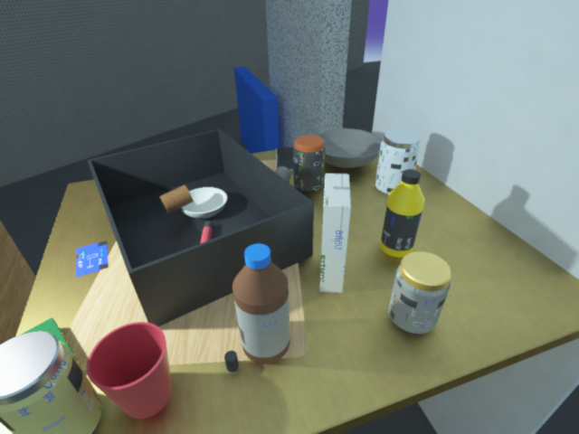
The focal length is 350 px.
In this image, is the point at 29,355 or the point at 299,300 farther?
the point at 299,300

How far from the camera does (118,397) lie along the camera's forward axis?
14.79 inches

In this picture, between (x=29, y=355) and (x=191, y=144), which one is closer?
(x=29, y=355)

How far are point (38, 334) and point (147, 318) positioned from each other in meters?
0.15

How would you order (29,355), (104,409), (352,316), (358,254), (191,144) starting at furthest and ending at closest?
1. (191,144)
2. (358,254)
3. (352,316)
4. (104,409)
5. (29,355)

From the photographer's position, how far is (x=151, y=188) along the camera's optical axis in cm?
83.5

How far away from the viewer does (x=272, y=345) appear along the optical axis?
0.46 meters

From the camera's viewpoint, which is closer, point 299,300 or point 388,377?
point 388,377

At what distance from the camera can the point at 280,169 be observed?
33.41 inches

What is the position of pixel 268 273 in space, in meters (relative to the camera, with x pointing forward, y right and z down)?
(0.410, -0.025, 0.067)

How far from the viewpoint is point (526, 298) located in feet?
1.85

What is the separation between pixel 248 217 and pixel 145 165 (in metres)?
0.27

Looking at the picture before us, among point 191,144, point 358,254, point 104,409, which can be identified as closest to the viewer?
point 104,409

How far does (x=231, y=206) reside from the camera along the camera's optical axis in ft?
2.59

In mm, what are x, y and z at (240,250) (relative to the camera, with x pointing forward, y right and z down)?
(547, -77, 53)

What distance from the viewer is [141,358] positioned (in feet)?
1.49

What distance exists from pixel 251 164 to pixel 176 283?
12.93 inches

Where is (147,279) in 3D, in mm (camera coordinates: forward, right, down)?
(479, -195, 86)

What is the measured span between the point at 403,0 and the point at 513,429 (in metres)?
1.06

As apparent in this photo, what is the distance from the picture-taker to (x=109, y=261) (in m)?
0.65

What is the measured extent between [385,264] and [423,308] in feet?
0.54

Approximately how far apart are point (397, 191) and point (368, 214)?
0.17m

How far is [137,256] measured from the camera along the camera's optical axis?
0.66m
